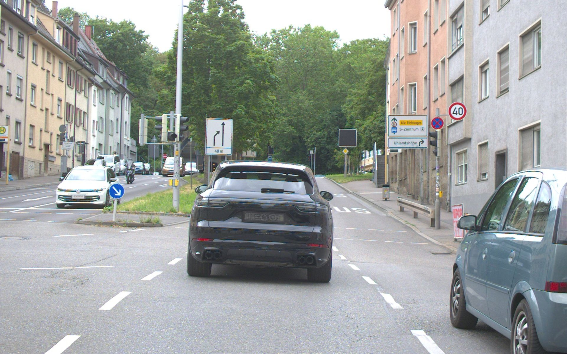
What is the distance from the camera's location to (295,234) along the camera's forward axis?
12772 mm

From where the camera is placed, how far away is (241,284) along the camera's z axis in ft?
43.1

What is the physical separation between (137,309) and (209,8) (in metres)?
40.0

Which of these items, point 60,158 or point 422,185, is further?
point 60,158

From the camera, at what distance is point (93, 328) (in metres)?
9.01

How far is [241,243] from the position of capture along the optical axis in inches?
501

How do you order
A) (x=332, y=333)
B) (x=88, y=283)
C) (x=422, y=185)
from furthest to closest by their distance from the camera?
1. (x=422, y=185)
2. (x=88, y=283)
3. (x=332, y=333)

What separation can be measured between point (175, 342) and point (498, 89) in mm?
26685

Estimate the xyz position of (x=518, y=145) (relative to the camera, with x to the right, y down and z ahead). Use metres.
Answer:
(7.04, -0.83, 30.04)

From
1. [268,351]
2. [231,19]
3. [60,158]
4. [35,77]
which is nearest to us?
[268,351]

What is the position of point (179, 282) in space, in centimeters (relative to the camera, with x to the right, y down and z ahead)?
(-131, 139, 1301)

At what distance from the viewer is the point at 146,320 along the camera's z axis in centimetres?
949

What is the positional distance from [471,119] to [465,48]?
7.55 metres

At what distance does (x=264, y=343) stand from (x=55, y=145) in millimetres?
71461

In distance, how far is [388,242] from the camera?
27529 millimetres

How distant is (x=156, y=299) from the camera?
11.0 m

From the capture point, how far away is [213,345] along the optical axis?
847 cm

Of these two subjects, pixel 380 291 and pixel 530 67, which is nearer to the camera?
pixel 380 291

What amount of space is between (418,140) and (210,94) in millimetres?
10040

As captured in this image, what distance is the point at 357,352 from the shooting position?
858cm

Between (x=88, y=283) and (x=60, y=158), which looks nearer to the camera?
(x=88, y=283)

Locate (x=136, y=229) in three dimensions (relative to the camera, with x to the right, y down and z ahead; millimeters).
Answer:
(-3679, 1423, 25604)

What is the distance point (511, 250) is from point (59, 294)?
17.7 ft
